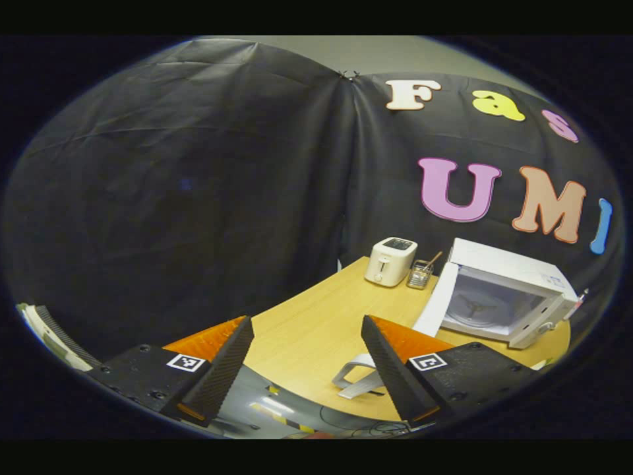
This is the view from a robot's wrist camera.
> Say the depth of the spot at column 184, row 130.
37.9 cm.
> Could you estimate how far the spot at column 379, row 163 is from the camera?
79.6 cm.
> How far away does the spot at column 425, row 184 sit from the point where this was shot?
69.9 cm.
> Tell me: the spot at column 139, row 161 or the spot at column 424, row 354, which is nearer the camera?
The spot at column 424, row 354.
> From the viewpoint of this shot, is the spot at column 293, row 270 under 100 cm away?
Yes.
